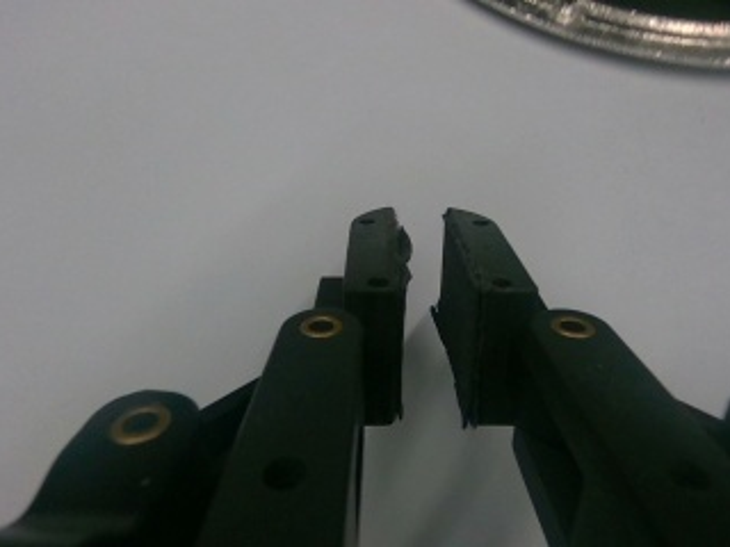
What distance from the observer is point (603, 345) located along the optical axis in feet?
0.229

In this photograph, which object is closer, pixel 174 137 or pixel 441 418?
pixel 441 418

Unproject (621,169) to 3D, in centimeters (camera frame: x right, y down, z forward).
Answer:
(7.6, -3.1, 14.2)

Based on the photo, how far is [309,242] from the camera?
13.6 cm

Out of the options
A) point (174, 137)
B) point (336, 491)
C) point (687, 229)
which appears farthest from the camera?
point (174, 137)

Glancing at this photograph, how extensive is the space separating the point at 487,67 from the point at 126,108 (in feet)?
0.403

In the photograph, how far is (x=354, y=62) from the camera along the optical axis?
0.571 ft

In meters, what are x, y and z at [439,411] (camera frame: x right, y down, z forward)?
(0.017, 0.031, 0.110)

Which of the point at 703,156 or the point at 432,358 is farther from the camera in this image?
the point at 703,156

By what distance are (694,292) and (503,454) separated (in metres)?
0.065

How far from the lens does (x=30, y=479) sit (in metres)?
0.109

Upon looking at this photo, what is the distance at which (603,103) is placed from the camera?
6.16 inches

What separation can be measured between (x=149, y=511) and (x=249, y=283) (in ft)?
0.271

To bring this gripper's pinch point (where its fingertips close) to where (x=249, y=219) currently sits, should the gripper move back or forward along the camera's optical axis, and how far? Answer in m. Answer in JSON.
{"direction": "forward", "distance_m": 0.034}

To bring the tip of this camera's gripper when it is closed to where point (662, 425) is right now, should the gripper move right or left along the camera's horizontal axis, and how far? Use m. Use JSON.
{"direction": "right", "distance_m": 0.025}

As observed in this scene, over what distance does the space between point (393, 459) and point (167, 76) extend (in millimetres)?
149

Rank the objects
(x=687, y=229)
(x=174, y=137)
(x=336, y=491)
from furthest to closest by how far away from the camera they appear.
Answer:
(x=174, y=137) > (x=687, y=229) > (x=336, y=491)

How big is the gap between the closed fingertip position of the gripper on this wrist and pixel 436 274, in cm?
1.2

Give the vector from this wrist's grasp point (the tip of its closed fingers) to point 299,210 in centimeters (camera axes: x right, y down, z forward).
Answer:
(-2.8, -1.3, 3.4)

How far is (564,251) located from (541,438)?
0.226 ft

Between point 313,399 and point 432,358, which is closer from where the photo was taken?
point 313,399

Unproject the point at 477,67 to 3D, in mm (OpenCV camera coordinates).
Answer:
(39, -71, 169)

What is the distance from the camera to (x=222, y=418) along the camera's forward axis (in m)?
0.068

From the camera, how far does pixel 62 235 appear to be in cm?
14.3

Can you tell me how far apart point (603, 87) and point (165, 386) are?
15.9 cm

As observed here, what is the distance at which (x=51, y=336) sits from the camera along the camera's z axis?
0.126 metres

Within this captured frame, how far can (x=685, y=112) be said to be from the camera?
152mm
